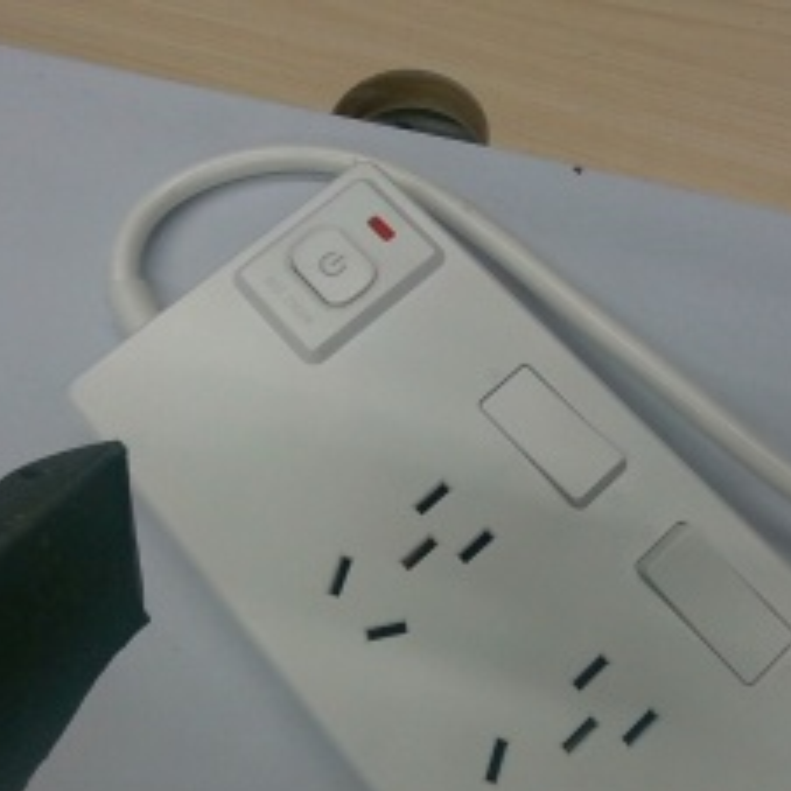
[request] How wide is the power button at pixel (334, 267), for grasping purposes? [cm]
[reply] 1.2 cm
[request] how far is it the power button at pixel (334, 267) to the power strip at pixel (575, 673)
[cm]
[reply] That's roughly 9.5 cm.
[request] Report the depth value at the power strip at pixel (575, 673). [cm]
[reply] It's roughly 13.9 cm from the lens.
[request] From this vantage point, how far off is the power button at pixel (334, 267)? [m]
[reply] About 0.163 m from the camera.
